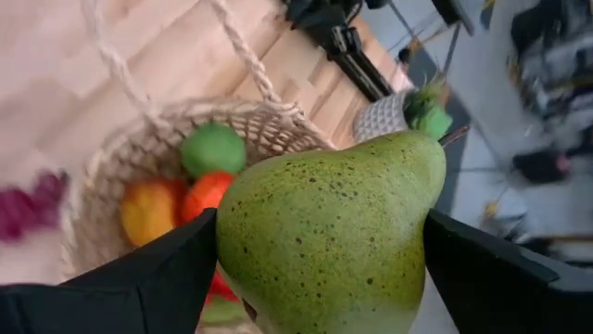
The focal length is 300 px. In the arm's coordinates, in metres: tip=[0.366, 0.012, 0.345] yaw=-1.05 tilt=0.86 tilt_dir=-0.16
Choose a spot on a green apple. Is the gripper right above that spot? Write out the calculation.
Green apple: pixel (213, 148)
Where the gripper would land: (323, 219)
Error right in the image ≈ 0.053 m (measured in the arm's xy plane; from this camera angle, the point appears left of the landing spot)
Error up in the image ≈ 0.113 m
Image right, in the arm's axes = (cos(yaw), sin(yaw)) = (cos(-1.05), sin(-1.05)) = (0.498, -0.867)
Image up, in the arm's axes = (-sin(yaw), cos(yaw)) = (0.867, 0.498)
Move = error right * image right + error up * image up = 0.053 * (0.498, -0.867) + 0.113 * (0.867, 0.498) = (0.124, 0.010) m
New position = tip + move = (0.366, 0.012) + (0.124, 0.010) = (0.490, 0.022) m
Length of the move = sqrt(0.124^2 + 0.010^2) = 0.124 m
Lined up (within 0.02 m)? 0.124 >= 0.02, so no
